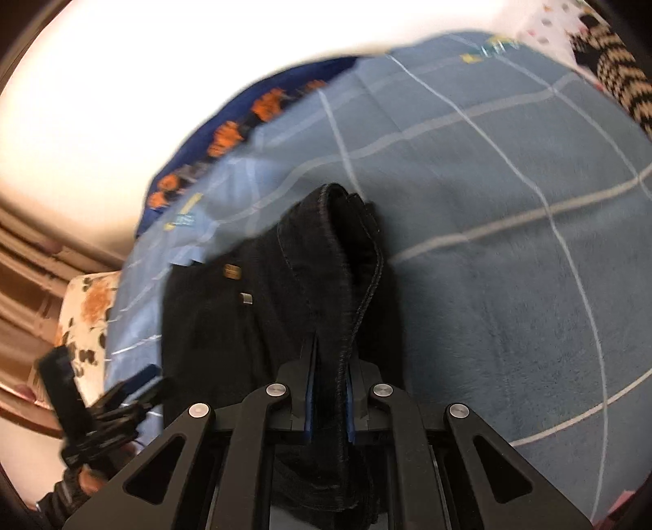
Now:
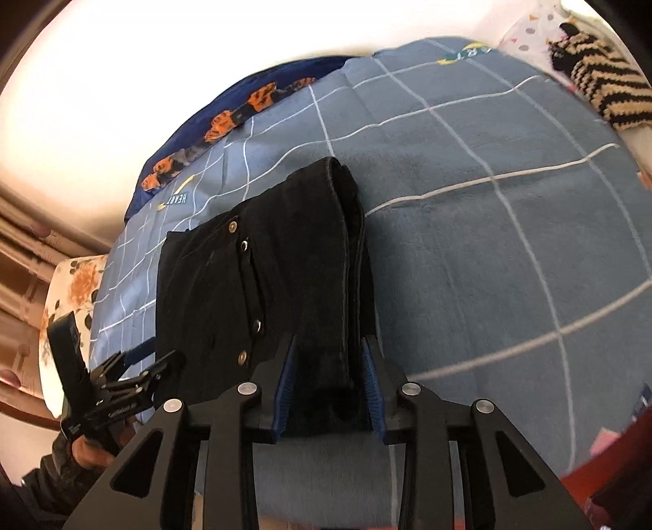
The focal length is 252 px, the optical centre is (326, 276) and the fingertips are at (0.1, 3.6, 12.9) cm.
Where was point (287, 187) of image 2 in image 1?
[280, 230]
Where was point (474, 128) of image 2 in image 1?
[516, 140]
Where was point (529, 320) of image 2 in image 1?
[580, 393]
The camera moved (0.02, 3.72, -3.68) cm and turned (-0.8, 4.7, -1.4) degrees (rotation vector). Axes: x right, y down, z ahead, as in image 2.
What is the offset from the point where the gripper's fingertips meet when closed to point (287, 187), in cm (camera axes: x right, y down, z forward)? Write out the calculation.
In image 1: (280, 230)
Lens distortion: too large to triangulate
Estimated depth ≈ 17.9 cm
Right of the camera ≈ -3.0 cm
Down from the camera ≈ -6.6 cm
Offset = (right, down, depth) − fingertips = (-3.0, -6.6, 17.9) − (0.1, 3.6, 12.9) = (-3.1, -10.2, 5.0) cm
Would the fingertips close on that exact spot? no
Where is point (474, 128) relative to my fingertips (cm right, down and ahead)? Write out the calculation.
In image 1: (516, 140)
Lens distortion: too large to triangulate
Estimated depth ≈ 18.3 cm
Right of the camera ≈ 14.3 cm
Down from the camera ≈ -14.4 cm
Offset = (right, down, depth) − fingertips = (14.3, -14.4, 18.3) − (0.1, 3.6, 12.9) = (14.2, -18.0, 5.4) cm
Would the fingertips close on that exact spot? no
